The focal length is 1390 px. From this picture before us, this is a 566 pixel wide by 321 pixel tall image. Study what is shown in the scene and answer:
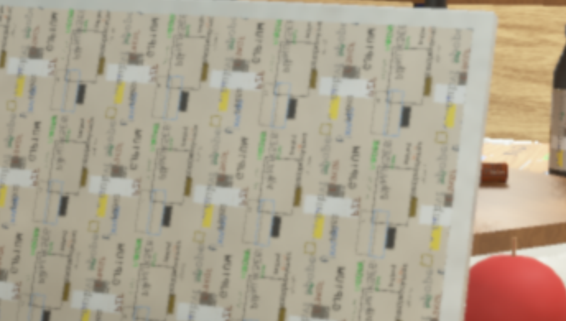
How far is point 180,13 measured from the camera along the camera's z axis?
0.677 meters

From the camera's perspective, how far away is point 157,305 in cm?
65.5

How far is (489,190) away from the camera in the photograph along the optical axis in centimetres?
120.8

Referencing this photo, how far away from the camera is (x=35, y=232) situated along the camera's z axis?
0.684m

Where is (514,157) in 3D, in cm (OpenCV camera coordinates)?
(26.1, -0.4, 156.1)

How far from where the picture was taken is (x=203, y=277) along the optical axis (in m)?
0.649

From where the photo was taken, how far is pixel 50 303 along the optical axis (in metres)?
0.675

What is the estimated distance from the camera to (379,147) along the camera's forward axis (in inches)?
24.77

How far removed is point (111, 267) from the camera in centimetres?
66.7

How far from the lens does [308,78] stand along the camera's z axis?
0.647 metres

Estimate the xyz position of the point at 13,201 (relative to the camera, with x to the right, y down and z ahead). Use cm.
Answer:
(-13.1, 2.0, 69.2)
